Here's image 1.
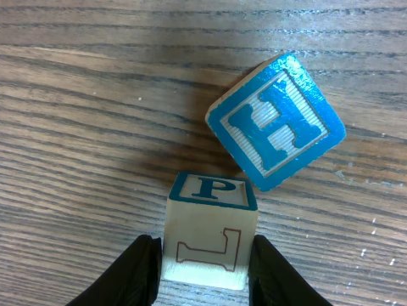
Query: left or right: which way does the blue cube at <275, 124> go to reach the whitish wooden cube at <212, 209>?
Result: left
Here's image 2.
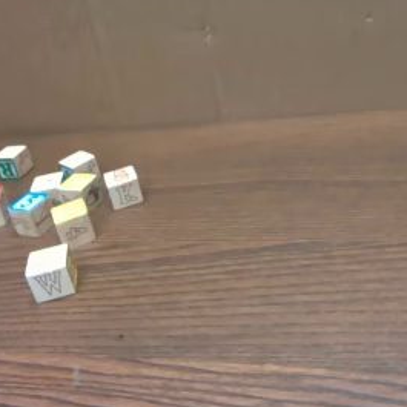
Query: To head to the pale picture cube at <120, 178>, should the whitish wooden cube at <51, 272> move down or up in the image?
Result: up
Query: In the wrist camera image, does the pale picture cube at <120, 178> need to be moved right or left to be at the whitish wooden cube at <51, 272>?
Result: left
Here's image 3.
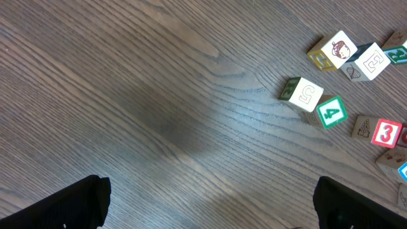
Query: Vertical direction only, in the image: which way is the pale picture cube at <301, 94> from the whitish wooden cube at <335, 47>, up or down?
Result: down
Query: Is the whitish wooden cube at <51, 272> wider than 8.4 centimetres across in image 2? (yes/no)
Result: no
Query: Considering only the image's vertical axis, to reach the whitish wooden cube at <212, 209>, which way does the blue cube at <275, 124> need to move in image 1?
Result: down
